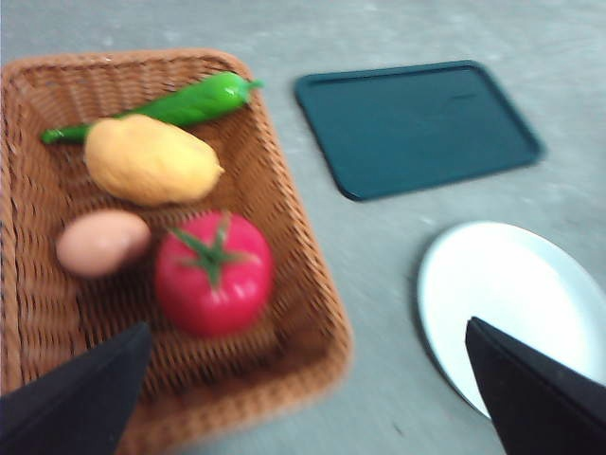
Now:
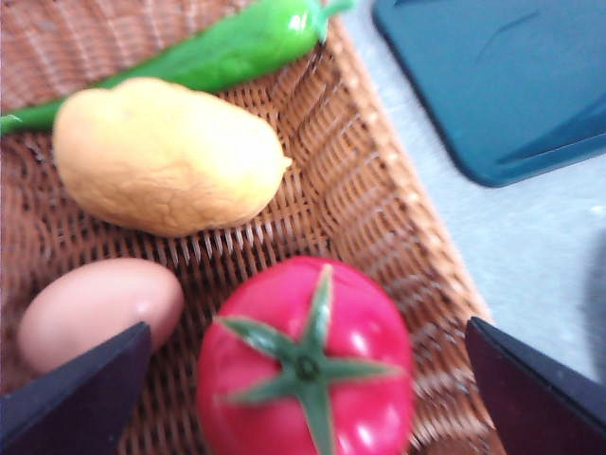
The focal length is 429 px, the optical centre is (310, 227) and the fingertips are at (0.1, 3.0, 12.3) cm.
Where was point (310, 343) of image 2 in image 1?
[214, 247]
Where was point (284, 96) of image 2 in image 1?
[228, 135]
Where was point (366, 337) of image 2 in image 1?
[245, 248]
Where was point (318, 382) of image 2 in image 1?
[216, 264]
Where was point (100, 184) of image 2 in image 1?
[112, 169]
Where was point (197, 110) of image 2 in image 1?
[169, 133]
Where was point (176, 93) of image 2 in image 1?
[158, 124]
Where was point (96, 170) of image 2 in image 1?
[110, 160]
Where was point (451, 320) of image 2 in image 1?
[301, 255]
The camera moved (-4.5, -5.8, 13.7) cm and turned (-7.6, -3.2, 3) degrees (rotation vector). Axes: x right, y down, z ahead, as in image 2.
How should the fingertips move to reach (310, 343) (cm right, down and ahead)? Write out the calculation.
Match in image 1: (214, 247)
Lens distortion: small
With the camera's turn undone = (214, 247) rotated by (7.6, 3.2, -3) degrees = (238, 194)
Parallax in y = 194 - 343 = -149 px
Pixels from centre = 194 - 227 = -33 px
Depth = (focal length × move down - pixels from centre × move ahead) / parallax = (429 × (-5.8) - (-33) × 13.7) / (-149) = (-2488.2 - (-452.1)) / (-149) = -2036.1 / (-149) = 13.7 cm
Right of the camera = (x - centre x) × depth / focal length = (310 - 310) × 13.7 / 429 = 0.0 cm
Down from the camera = (y - centre y) × depth / focal length = (343 - 227) × 13.7 / 429 = 3.7 cm
From the fingertips = (right, down, depth) - fingertips = (0.0, 3.7, 13.7) - (0.1, 3.0, 12.3) = (-0.1, 0.7, 1.4) cm
If I closed now, would that point be between the fingertips? maybe
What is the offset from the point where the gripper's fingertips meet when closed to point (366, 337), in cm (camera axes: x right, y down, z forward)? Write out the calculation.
Match in image 1: (245, 248)
Lens distortion: small
With the camera's turn undone = (245, 248) rotated by (7.6, 3.2, -3) degrees = (269, 194)
Parallax in y = 194 - 337 = -143 px
Pixels from centre = 194 - 227 = -33 px
Depth = (focal length × move down - pixels from centre × move ahead) / parallax = (429 × (-5.8) - (-33) × 13.7) / (-143) = (-2488.2 - (-452.1)) / (-143) = -2036.1 / (-143) = 14.2 cm
Right of the camera = (x - centre x) × depth / focal length = (366 - 310) × 14.2 / 429 = 1.9 cm
Down from the camera = (y - centre y) × depth / focal length = (337 - 227) × 14.2 / 429 = 3.6 cm
From the fingertips = (right, down, depth) - fingertips = (1.9, 3.6, 14.2) - (0.1, 3.0, 12.3) = (1.8, 0.6, 1.9) cm
If I closed now, would that point be between the fingertips? no
